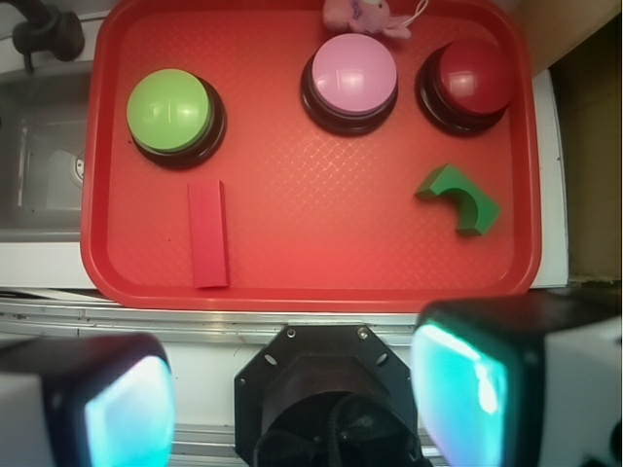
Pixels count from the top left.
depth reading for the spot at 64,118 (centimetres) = 31.8
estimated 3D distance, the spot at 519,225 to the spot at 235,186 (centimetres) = 27.6
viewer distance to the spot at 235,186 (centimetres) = 30.6
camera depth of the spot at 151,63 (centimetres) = 31.1
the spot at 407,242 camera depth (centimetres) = 30.5
